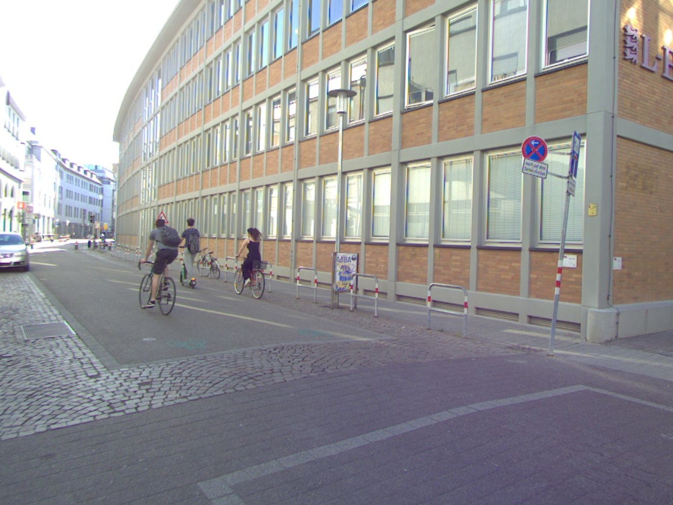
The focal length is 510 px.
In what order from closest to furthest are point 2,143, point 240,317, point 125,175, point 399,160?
point 240,317
point 399,160
point 125,175
point 2,143

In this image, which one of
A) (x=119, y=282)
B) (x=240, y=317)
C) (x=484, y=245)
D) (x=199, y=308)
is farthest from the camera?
(x=119, y=282)

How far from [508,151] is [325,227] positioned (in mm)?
6874

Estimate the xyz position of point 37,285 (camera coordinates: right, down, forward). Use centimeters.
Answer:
(-810, 86, 1363)

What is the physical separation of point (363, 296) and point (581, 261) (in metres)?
5.88

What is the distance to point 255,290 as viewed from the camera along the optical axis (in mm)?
12721

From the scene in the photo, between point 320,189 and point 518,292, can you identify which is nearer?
point 518,292

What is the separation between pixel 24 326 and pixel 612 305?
966 centimetres

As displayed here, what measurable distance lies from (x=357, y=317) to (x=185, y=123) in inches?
868

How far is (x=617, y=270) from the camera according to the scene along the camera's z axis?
9.00 m

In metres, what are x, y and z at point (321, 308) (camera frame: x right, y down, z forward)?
(-0.34, 1.17, 11.11)

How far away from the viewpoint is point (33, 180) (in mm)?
76123

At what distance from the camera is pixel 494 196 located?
1062cm

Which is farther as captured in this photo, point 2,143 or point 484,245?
point 2,143

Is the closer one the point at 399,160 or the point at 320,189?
the point at 399,160

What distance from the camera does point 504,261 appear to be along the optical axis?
10.2 meters

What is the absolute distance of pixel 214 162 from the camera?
2428 centimetres

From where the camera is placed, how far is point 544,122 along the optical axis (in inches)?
373

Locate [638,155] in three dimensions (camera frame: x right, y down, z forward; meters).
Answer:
(5.51, -1.71, 9.30)

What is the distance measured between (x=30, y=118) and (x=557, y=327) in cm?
7370

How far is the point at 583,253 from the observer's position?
8.91m

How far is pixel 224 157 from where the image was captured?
76.4ft

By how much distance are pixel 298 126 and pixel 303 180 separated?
1751 millimetres
